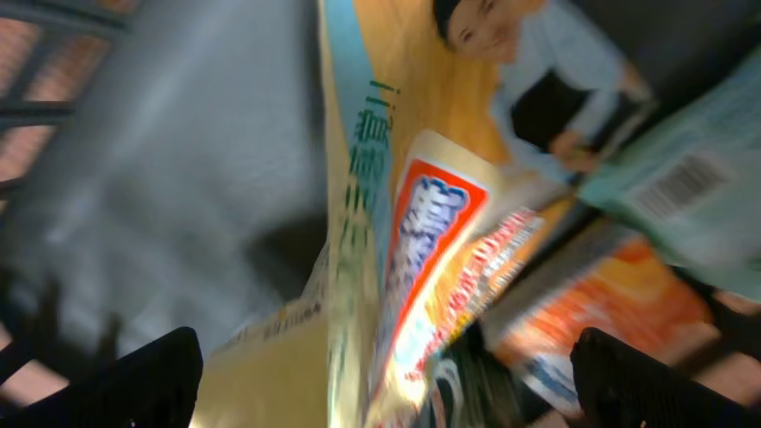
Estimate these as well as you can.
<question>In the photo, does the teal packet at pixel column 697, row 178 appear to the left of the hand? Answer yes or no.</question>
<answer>No.</answer>
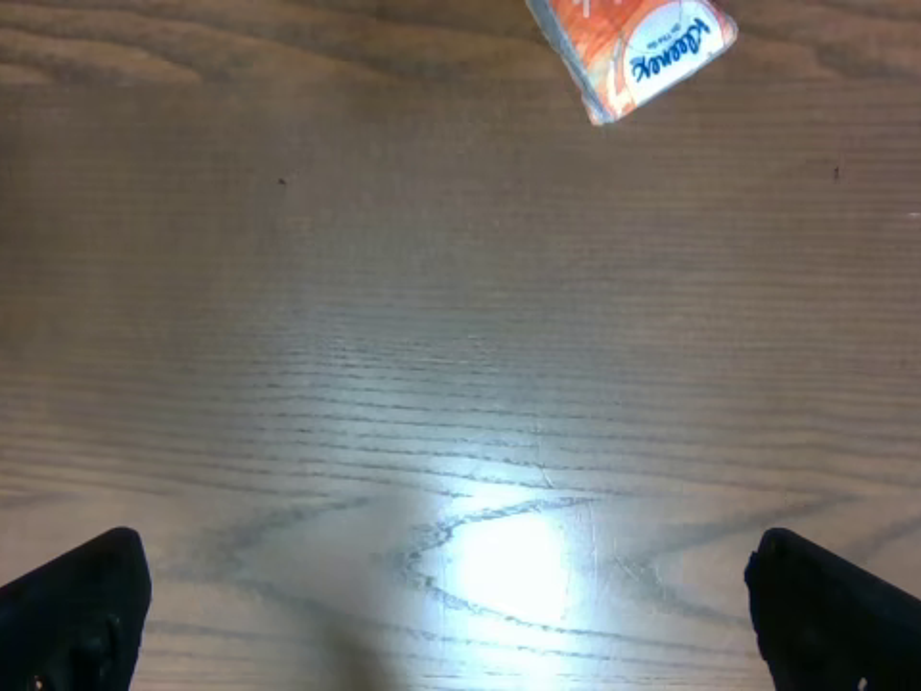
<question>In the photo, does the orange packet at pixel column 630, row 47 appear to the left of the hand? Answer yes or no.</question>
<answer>No.</answer>
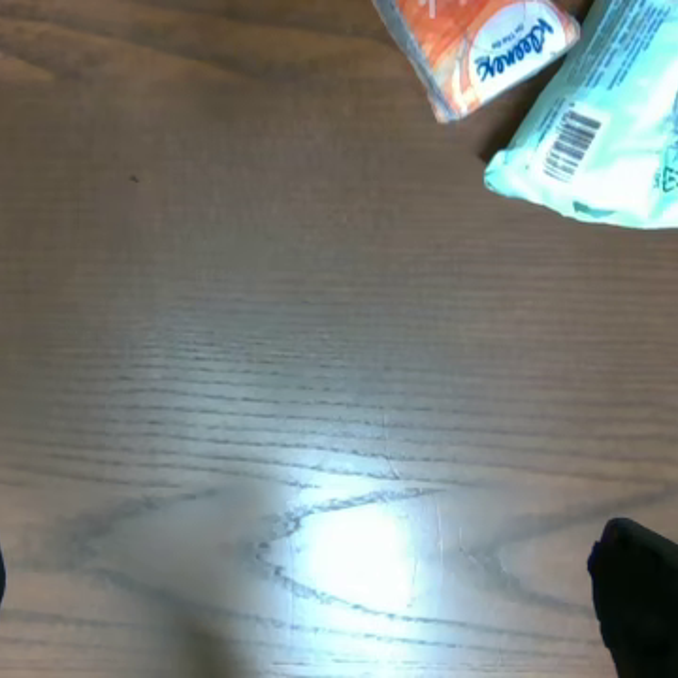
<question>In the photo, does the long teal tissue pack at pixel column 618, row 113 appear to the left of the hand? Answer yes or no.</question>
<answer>No.</answer>
